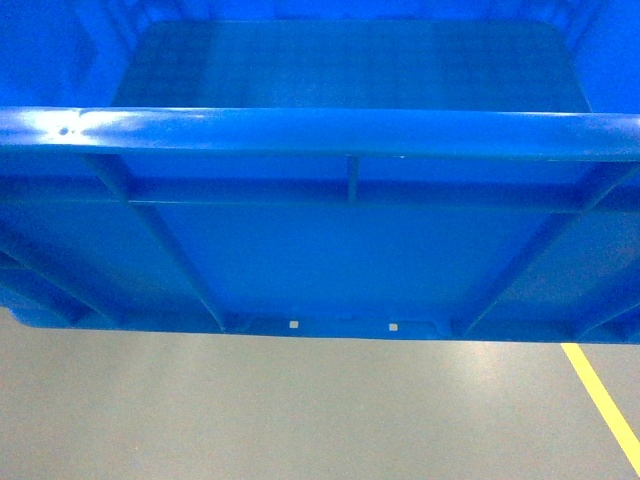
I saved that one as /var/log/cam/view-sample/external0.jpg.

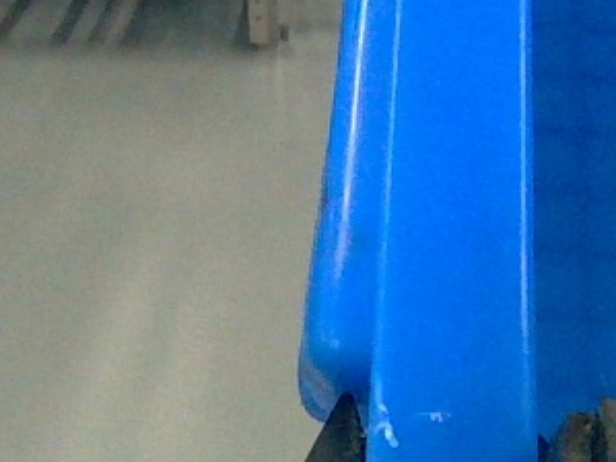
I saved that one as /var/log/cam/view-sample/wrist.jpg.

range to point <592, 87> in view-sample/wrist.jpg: 274 mm.
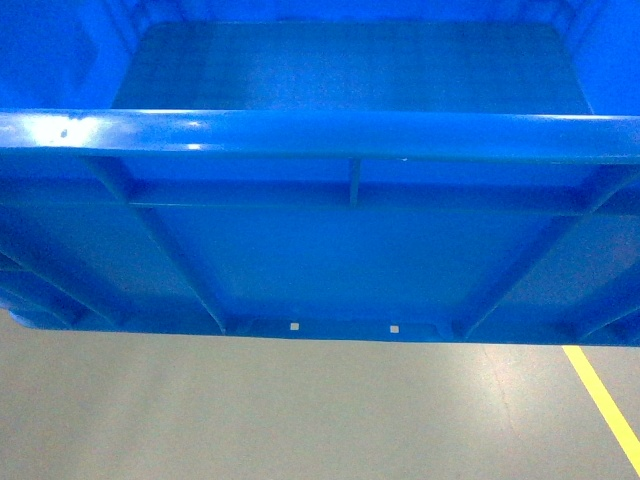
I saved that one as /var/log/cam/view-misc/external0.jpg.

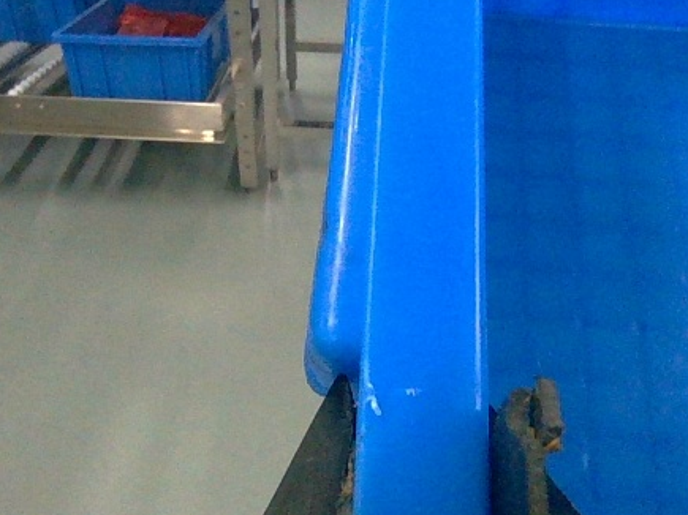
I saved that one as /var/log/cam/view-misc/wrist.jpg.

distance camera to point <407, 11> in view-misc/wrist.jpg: 99 mm.
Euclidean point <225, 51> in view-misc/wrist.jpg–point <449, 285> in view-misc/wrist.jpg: 1562 mm.
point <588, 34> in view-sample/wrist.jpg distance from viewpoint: 281 mm.
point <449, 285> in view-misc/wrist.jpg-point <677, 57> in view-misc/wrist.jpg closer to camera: Point <449, 285> in view-misc/wrist.jpg.
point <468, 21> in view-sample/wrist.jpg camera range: 91 mm.
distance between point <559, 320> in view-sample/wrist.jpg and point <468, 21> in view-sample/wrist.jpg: 168 mm.
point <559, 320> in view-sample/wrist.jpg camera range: 242 mm.
